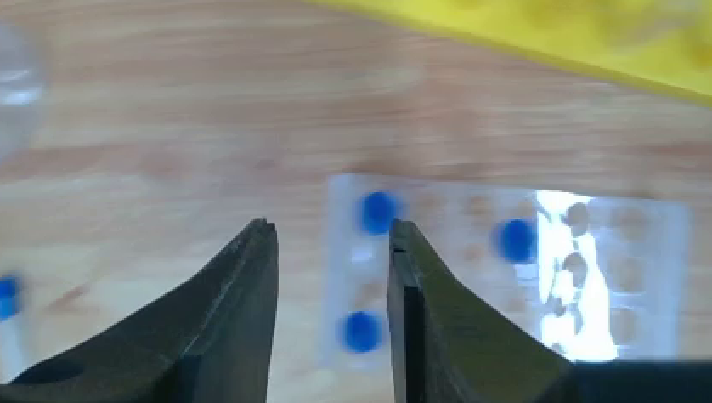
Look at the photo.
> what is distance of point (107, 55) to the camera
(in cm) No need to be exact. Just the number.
33
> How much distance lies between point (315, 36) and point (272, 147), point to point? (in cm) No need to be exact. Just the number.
5
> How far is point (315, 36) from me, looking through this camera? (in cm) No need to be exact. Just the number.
31
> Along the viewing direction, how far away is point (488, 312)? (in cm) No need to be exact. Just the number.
10
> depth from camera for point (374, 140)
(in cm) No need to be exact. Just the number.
31
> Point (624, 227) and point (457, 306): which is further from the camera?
point (624, 227)
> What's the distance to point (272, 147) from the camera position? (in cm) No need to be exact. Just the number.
32
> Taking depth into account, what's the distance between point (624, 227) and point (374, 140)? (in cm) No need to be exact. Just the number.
11
